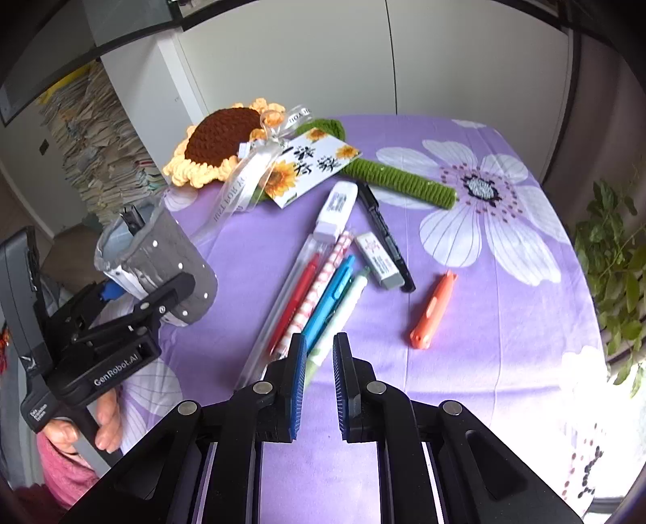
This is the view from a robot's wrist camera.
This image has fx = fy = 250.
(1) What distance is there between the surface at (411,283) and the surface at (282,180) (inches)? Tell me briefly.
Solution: Best guess: 6.6 inches.
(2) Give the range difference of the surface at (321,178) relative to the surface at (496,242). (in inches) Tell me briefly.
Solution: Around 2.0 inches, I think.
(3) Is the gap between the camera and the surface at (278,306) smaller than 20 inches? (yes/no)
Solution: Yes.
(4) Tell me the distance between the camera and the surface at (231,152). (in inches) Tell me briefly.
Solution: I'd estimate 11.4 inches.
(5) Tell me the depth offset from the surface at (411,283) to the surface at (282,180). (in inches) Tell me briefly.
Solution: The surface at (282,180) is farther by 2.8 inches.
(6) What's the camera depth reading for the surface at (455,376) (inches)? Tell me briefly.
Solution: 5.6 inches from the camera.
